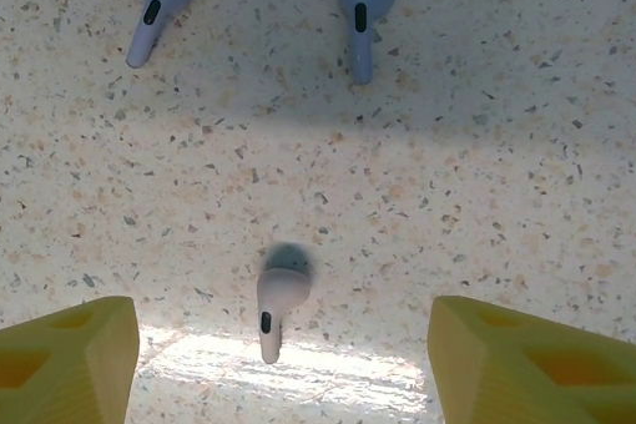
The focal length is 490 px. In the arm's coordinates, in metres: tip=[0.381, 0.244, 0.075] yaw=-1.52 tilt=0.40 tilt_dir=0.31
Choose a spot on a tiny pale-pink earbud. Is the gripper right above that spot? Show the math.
Tiny pale-pink earbud: at (278, 304)
Spot straight below the gripper: (302, 234)
Gap right in the picture ≈ -0.007 m
Gap up in the picture ≈ -0.020 m
Picture right, in the arm's axes = (cos(yaw), sin(yaw)) = (cos(-1.52), sin(-1.52)) = (0.051, -0.999)
Picture up, in the arm's axes = (-sin(yaw), cos(yaw)) = (0.999, 0.051)
Move = gap right × picture right + gap up × picture up = -0.007 × (0.051, -0.999) + (-0.020) × (0.999, 0.051) = (-0.020, 0.006) m
New position = tip + move = (0.381, 0.244) + (-0.020, 0.006) = (0.361, 0.250) m
Length of the move = √((-0.020)² + 0.006²) = 0.021 m
Lined up (within 0.02 m)? 0.021 ≥ 0.02, so no
